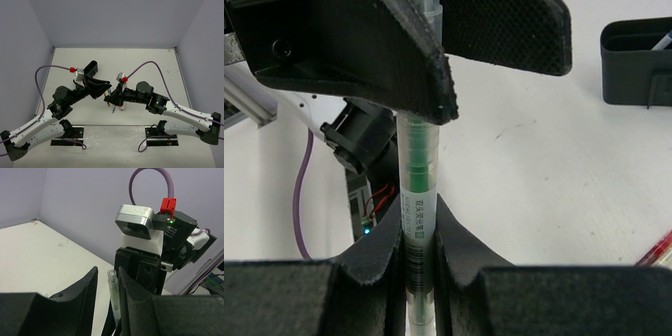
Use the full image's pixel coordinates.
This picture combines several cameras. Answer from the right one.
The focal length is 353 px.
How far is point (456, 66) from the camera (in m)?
0.62
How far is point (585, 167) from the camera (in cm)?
43.7
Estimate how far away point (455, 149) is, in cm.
52.8
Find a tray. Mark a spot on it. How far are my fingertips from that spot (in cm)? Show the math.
Where the fingertips would meet: at (420, 191), depth ≈ 14.9 cm
Tray: at (648, 29), depth ≈ 40.5 cm
Forward = object depth - fingertip depth = 40.5 - 14.9 = 25.6 cm
Right of the fingertips ≈ 26.5 cm
Down from the fingertips ≈ -15.7 cm
Straight-line distance = sqrt(forward^2 + right^2 + down^2) = sqrt(25.6^2 + 26.5^2 + (-15.7)^2) = 40.1 cm
